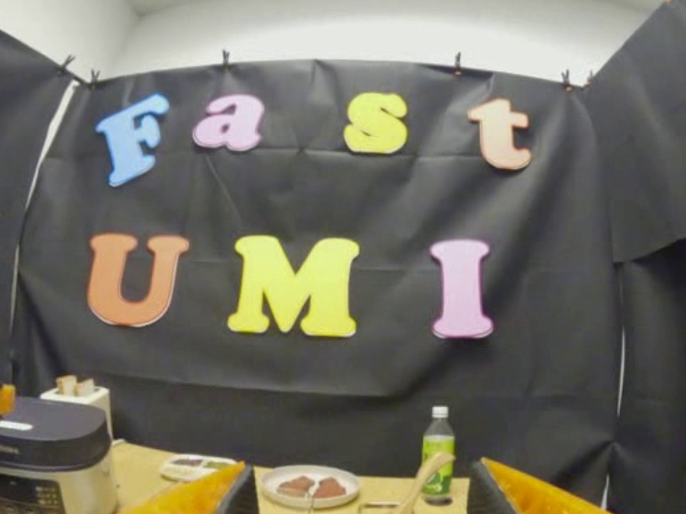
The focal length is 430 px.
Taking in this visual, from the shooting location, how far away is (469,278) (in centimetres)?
113.4

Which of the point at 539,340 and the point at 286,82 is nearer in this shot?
the point at 539,340

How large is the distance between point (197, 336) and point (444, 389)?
709mm

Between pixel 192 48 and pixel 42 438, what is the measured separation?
2.15 meters

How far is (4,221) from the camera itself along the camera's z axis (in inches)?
40.26

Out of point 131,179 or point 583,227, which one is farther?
point 131,179

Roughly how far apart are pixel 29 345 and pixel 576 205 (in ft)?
5.82

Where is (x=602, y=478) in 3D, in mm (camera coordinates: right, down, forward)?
(746, 699, 883)

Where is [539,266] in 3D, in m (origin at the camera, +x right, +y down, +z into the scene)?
(0.559, 0.018, 1.117)

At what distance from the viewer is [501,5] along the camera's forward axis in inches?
68.88

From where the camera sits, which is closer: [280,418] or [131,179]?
[280,418]

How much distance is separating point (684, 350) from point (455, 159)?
885 millimetres

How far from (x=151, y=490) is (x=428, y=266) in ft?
3.10

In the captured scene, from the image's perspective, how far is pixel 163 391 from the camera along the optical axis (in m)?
1.08

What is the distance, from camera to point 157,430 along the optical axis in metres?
1.04

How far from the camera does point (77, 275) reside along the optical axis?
44.65 inches

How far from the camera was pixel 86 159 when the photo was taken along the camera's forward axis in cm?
123.5

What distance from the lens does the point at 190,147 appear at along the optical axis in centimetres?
127.6

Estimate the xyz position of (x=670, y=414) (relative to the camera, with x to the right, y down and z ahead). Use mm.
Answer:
(796, 403, 725)

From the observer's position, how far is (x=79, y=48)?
162.5cm

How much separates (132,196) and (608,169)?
148.3cm
